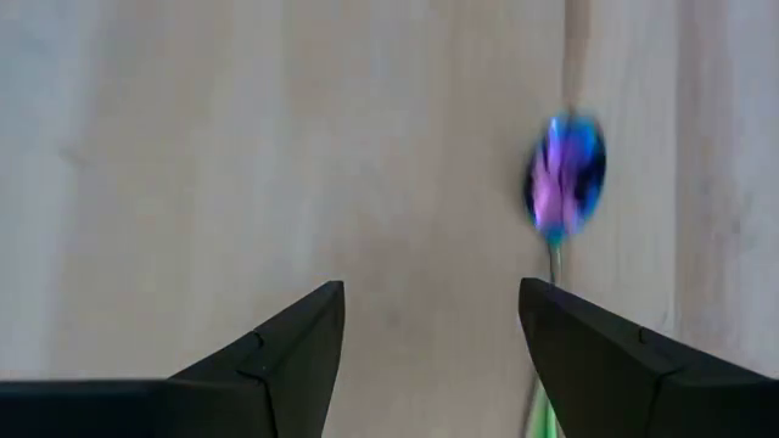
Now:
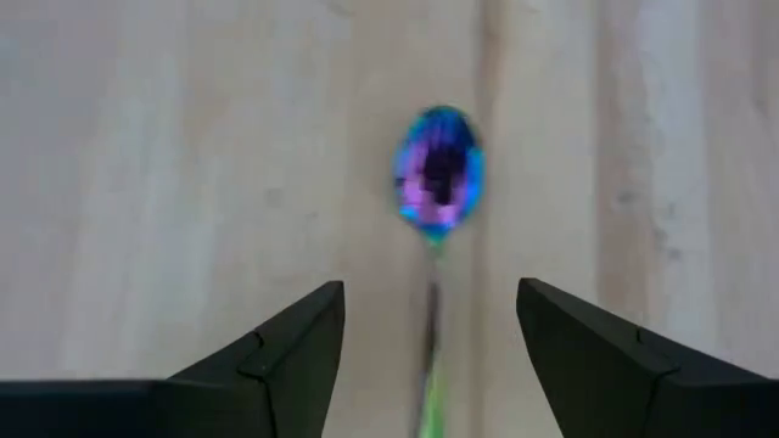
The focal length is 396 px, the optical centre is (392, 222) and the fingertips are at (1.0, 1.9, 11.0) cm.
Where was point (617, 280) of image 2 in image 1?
[695, 267]
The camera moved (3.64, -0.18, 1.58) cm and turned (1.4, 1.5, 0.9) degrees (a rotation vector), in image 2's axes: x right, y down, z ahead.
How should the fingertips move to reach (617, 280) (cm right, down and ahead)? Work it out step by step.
Match in image 1: (695, 267)
Lens distortion: small
Without the rotation = (695, 267) rotated by (-1.4, -1.5, -0.9) degrees = (680, 271)
Disparity in x = 680 - 617 = 63 px
Pixels from centre = 680 - 392 = 288 px
Depth = (focal length × move right - pixels from centre × move ahead) / disparity = (396 × 3.64 - 288 × 1.58) / 63 = (1441.44 - 455.04) / 63 = 986.4 / 63 = 15.7 cm
Right of the camera = (x - centre x) × depth / focal length = (617 - 392) × 15.7 / 396 = 8.9 cm
Down from the camera = (y - centre y) × depth / focal length = (280 - 222) × 15.7 / 396 = 2.3 cm
Offset = (right, down, depth) - fingertips = (8.9, 2.3, 15.7) - (1.0, 1.9, 11.0) = (7.9, 0.4, 4.7) cm
If I closed now, would that point be between the fingertips? no
